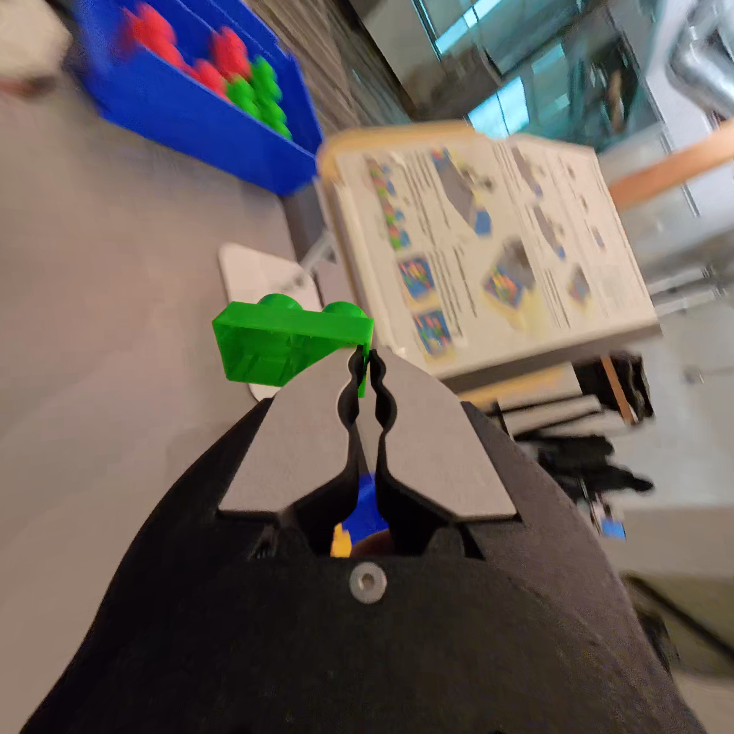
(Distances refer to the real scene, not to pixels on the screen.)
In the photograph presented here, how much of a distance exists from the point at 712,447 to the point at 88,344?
4987 mm

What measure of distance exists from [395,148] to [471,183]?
10.0 cm

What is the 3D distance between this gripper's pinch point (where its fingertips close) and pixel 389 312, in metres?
0.189

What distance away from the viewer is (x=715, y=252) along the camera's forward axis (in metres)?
3.049

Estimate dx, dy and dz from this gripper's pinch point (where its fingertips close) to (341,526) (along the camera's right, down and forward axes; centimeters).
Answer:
(-3.1, 20.2, 23.0)

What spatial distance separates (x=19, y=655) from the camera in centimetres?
18.4

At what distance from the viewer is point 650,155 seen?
298.4 cm

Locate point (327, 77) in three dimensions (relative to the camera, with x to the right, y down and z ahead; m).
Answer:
(-0.381, -2.785, 2.966)

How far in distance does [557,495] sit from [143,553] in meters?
0.085

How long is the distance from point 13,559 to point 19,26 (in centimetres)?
29.4

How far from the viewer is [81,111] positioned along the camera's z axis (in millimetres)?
308

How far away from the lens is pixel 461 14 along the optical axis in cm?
473.3

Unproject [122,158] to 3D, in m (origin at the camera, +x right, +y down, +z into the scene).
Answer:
(-0.261, -0.222, 0.328)

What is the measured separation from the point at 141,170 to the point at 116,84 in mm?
72

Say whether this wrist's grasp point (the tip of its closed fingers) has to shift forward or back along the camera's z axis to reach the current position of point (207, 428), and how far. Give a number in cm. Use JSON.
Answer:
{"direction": "forward", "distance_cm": 16.9}

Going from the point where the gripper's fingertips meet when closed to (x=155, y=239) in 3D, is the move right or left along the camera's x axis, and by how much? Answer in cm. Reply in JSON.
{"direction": "left", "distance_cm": 22.8}

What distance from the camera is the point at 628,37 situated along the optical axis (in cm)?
295.1

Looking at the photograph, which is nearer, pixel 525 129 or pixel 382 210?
pixel 382 210

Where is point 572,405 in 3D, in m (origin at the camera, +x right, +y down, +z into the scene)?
(2.352, 0.444, 3.525)

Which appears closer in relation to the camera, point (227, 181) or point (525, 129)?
point (227, 181)

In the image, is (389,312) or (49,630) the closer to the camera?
(49,630)

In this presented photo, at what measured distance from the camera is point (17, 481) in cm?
20.4

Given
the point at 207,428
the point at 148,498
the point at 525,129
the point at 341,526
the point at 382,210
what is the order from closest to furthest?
the point at 148,498 → the point at 207,428 → the point at 382,210 → the point at 341,526 → the point at 525,129

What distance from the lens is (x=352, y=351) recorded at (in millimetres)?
118

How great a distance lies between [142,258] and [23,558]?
0.854 ft

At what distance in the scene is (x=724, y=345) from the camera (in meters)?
3.177

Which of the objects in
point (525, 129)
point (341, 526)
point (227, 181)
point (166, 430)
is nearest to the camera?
point (166, 430)
